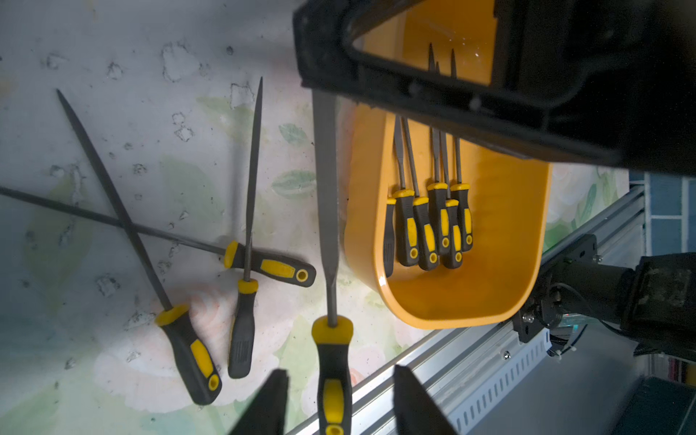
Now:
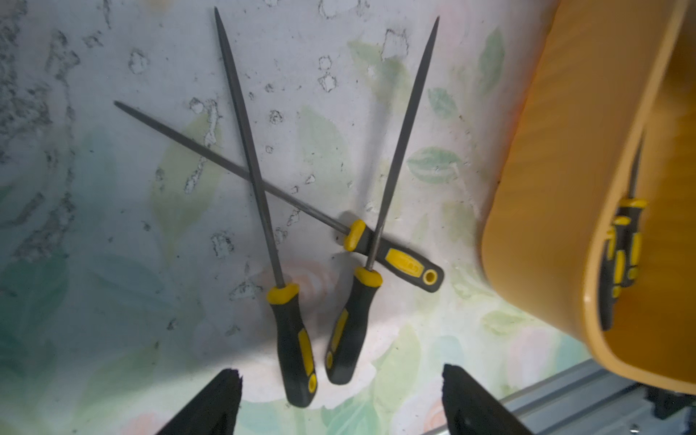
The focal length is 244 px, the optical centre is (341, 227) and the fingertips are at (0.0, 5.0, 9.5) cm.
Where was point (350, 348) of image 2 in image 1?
[241, 346]
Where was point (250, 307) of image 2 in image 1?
[147, 332]
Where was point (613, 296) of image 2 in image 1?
[456, 261]
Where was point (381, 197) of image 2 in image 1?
[246, 219]
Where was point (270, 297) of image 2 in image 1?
[158, 320]
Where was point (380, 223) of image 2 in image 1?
[248, 240]
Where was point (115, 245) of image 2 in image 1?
out of view
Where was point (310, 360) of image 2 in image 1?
[209, 364]
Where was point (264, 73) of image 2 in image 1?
[120, 135]
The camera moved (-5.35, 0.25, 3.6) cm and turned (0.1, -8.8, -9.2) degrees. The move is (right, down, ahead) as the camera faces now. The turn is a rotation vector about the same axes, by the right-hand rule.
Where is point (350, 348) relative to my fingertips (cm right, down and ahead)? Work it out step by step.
In image 1: (241, 346)
Lens distortion: small
Without the rotation = (241, 346) rotated by (-0.1, 8.8, 9.2) degrees = (266, 326)
Disparity in x = 266 − 350 = -84 px
Pixels from centre = 266 − 341 = -75 px
Depth = (focal length × move right − pixels from centre × move ahead) ÷ disparity = (244 × (-5.35) − (-75) × 3.6) ÷ (-84) = (-1305.4 − (-270)) ÷ (-84) = -1035.4 ÷ (-84) = 12.3 cm
Right of the camera ≈ 0.5 cm
Down from the camera ≈ 5.7 cm
From the fingertips = (right, down, depth) − fingertips = (0.5, 5.7, 12.3) − (0.0, 5.0, 9.5) = (0.5, 0.7, 2.8) cm
Between the fingers? no
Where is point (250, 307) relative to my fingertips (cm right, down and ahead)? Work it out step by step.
In image 1: (147, 332)
Lens distortion: small
Without the rotation = (147, 332) rotated by (-0.1, 8.8, 9.2) degrees = (189, 295)
Disparity in x = 189 − 250 = -61 px
Pixels from centre = 189 − 341 = -152 px
Depth = (focal length × move right − pixels from centre × move ahead) ÷ disparity = (244 × (-5.35) − (-152) × 3.6) ÷ (-61) = (-1305.4 − (-547.2)) ÷ (-61) = -758.2 ÷ (-61) = 12.4 cm
Right of the camera ≈ -4.7 cm
Down from the camera ≈ 3.8 cm
From the fingertips = (right, down, depth) − fingertips = (-4.7, 3.8, 12.4) − (0.0, 5.0, 9.5) = (-4.7, -1.2, 2.9) cm
Between the fingers? no
